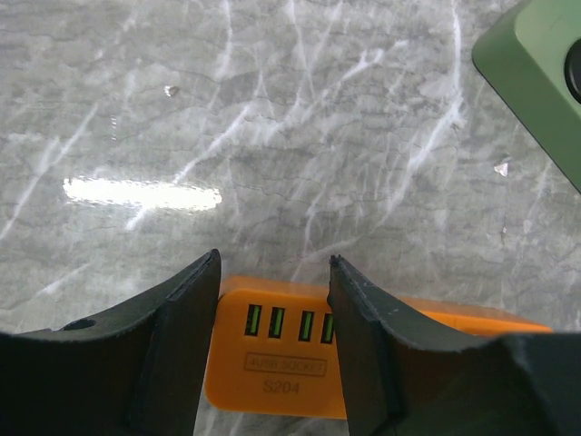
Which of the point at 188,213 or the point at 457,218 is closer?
the point at 188,213

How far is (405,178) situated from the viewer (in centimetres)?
18.5

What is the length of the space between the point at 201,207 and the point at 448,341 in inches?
5.05

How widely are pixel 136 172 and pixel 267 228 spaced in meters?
0.07

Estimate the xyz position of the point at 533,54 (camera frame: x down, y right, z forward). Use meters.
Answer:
(-0.079, 0.116, 0.167)

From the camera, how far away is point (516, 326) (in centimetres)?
15.4

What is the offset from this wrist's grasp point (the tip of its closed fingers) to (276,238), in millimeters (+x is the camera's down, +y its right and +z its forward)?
(-9, 0, 23)

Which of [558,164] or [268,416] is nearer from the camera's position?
[268,416]

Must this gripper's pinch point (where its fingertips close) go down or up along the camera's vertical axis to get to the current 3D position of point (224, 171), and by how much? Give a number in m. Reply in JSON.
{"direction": "up", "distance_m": 0.041}

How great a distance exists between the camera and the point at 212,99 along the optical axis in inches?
6.63

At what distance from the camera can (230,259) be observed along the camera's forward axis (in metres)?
0.17

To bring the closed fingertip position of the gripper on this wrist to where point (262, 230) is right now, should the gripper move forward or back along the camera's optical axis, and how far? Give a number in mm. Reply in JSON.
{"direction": "forward", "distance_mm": 22}

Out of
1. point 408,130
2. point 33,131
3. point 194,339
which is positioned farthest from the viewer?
point 408,130

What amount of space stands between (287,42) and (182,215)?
0.326 ft

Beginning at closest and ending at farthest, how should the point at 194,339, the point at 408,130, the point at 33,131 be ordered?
the point at 194,339 → the point at 33,131 → the point at 408,130

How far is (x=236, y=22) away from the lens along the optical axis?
171 mm

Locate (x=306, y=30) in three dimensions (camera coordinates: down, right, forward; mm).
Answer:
(-95, 9, 177)

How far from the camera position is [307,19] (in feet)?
0.58

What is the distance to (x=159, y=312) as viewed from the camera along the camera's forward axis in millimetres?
84

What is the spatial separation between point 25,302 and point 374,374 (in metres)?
0.15

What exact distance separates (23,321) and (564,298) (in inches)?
10.92

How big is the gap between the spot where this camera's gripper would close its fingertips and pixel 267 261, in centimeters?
2.3

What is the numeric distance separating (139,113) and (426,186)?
5.77 inches

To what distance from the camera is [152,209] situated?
163 millimetres

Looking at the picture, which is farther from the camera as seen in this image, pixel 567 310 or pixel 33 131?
pixel 567 310

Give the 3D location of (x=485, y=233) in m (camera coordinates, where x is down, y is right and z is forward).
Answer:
(0.007, 0.107, 0.193)

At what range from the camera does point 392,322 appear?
8.0 centimetres
